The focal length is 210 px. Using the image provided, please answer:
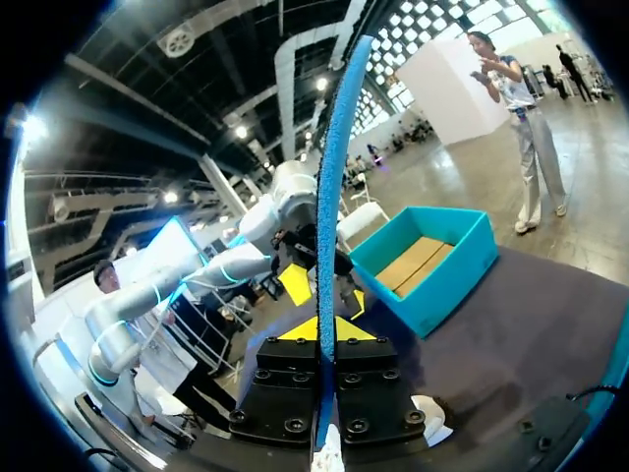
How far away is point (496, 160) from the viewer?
92.58 inches

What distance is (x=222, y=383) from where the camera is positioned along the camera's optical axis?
1.987 m

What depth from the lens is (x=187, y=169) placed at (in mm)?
5307

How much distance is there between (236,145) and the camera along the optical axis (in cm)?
617.8

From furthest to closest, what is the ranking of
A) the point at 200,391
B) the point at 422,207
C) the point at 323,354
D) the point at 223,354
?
1. the point at 223,354
2. the point at 200,391
3. the point at 422,207
4. the point at 323,354

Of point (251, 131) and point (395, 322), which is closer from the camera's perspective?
point (395, 322)

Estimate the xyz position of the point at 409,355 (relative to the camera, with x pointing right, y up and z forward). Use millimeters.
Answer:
(177, -249, 379)

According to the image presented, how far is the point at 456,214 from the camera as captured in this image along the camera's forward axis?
1.575 ft

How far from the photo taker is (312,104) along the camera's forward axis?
6.585 metres

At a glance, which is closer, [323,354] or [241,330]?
[323,354]

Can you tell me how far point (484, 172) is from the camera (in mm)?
2385

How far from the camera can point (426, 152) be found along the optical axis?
5496 mm

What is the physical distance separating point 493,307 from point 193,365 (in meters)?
1.787

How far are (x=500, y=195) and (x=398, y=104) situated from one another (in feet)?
19.301

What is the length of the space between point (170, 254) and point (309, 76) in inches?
257.93

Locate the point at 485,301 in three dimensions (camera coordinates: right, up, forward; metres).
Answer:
(0.347, -0.132, 0.348)

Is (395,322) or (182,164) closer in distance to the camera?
(395,322)

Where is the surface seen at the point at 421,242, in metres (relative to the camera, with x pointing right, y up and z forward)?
(0.346, -0.002, 0.718)

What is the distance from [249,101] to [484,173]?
247.55 inches

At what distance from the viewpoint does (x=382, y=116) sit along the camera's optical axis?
254.63 inches

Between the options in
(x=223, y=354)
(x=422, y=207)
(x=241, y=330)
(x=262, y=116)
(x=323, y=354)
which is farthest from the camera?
(x=262, y=116)

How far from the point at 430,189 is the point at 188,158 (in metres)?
6.554

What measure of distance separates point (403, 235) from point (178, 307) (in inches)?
119.13
